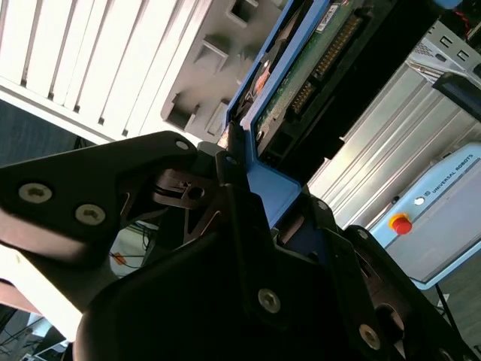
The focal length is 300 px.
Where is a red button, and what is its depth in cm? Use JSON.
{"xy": [401, 226], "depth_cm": 50.2}
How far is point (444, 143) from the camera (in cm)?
48.9
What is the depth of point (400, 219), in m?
0.507
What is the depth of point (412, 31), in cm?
10.2
